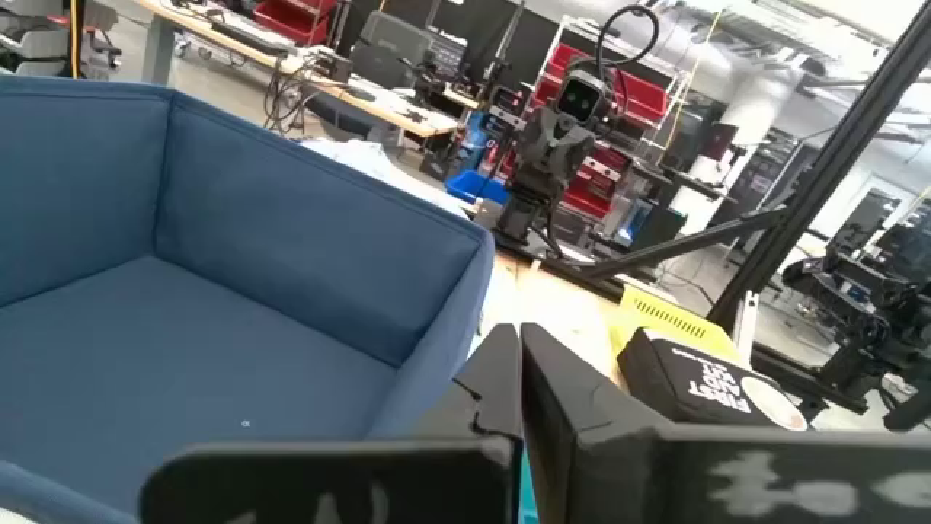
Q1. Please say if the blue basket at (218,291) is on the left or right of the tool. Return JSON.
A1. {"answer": "left"}

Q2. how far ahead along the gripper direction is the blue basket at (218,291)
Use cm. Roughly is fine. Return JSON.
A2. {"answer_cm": 24}

